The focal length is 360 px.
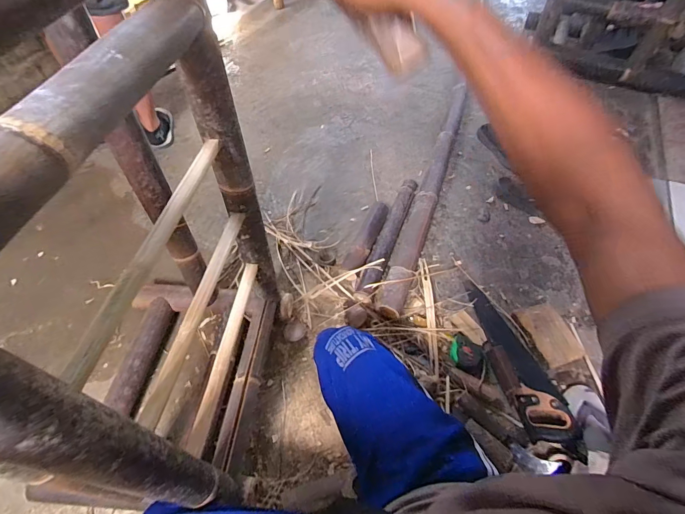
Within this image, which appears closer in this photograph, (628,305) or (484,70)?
(628,305)

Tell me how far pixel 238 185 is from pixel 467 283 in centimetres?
72.7

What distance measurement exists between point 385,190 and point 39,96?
110.4cm

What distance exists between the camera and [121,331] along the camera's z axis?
1.018 metres

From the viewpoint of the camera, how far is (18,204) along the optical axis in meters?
0.250

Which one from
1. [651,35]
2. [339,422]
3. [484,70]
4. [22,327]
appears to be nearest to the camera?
[484,70]

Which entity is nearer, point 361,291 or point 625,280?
point 625,280

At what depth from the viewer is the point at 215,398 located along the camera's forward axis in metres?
0.658

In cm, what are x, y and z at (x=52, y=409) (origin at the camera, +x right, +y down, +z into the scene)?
(-22.8, 12.0, 28.6)

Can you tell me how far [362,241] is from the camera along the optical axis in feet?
3.753

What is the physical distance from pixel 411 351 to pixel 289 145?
38.05 inches

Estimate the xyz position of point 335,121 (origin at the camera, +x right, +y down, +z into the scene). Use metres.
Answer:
(-0.029, -0.580, 1.554)

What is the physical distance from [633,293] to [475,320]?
0.800 metres

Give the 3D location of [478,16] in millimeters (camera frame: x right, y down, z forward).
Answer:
(100, -178, 269)

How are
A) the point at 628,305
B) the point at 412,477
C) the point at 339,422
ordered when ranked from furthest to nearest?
the point at 339,422, the point at 412,477, the point at 628,305

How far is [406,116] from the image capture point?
5.009ft

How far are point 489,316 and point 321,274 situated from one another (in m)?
0.495

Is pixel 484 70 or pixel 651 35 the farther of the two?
pixel 651 35

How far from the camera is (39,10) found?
0.347 meters

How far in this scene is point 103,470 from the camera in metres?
0.342

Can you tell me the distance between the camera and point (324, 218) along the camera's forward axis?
1260 mm

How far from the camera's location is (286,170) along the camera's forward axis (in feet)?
4.591

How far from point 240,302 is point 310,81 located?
1.307 meters
